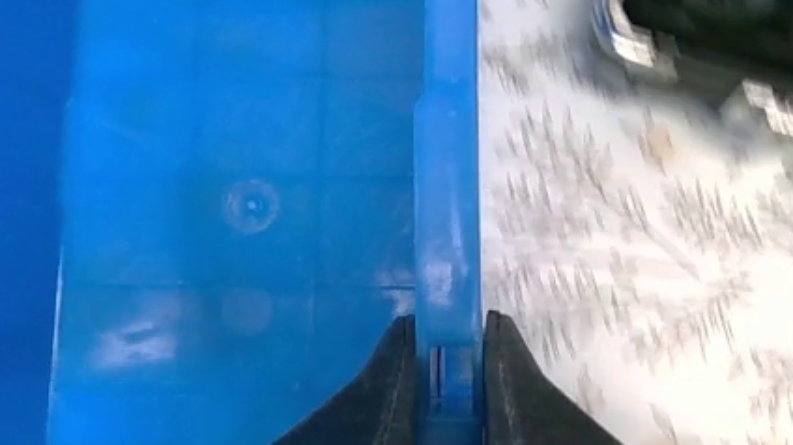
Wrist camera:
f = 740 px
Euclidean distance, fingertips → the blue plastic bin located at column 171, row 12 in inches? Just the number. 6.3
